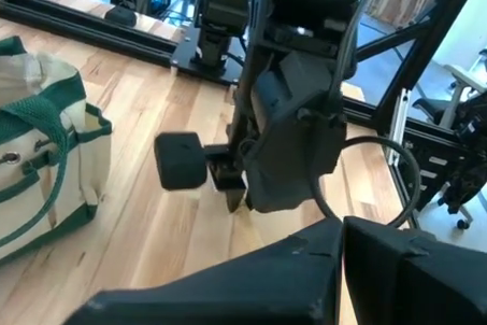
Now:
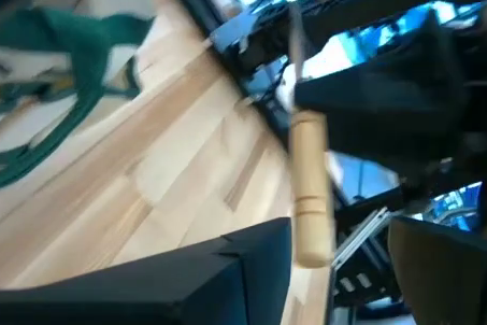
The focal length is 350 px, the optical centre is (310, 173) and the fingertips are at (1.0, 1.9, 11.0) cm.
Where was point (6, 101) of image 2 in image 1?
[27, 175]
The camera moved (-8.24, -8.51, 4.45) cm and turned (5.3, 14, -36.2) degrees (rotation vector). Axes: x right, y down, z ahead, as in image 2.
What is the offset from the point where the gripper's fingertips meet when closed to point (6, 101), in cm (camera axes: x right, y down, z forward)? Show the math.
Same point in image 1: (27, 175)
Lens distortion: small
With the camera's turn undone = (27, 175) rotated by (-5.3, -14, 36.2) degrees = (-75, -29)
Shift in y = -29 − 101 = -130 px
Pixels from centre = -29 − 173 = -202 px
Depth = (focal length × move down − pixels from centre × move ahead) / shift = (350 × (-8.51) − (-202) × 4.45) / (-130) = (-2978.5 − (-898.9)) / (-130) = -2079.6 / (-130) = 16.0 cm
Right of the camera ≈ -14.1 cm
Down from the camera ≈ -3.3 cm
Offset = (right, down, depth) − fingertips = (-14.1, -3.3, 16.0) − (1.0, 1.9, 11.0) = (-15.1, -5.2, 5.0) cm
Between the fingers? no
